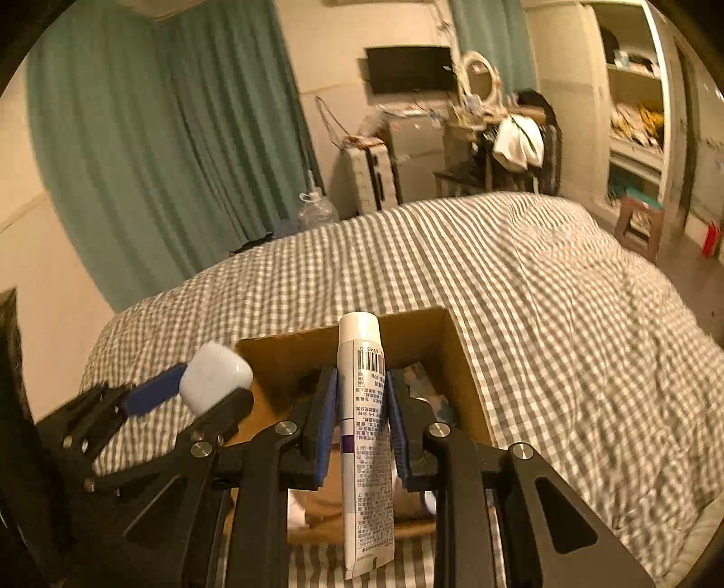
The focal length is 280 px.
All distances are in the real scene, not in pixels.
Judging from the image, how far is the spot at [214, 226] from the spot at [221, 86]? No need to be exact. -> 120 centimetres
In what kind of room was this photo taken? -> A bedroom
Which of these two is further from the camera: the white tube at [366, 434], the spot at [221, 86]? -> the spot at [221, 86]
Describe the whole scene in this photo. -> A black gripper holds up a white printed tube above an open cardboard box on a bed with checkered bedding. Behind the bed are green curtains, a wall-mounted screen, a suitcase and a cluttered table with a mirror. On the right, an open cupboard shows shelves of belongings, with a small stool nearby.
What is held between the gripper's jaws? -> A white tube with printed text
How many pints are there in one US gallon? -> There are eight pints in one US gallon.
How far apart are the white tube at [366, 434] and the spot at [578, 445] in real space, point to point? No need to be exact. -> 30 centimetres
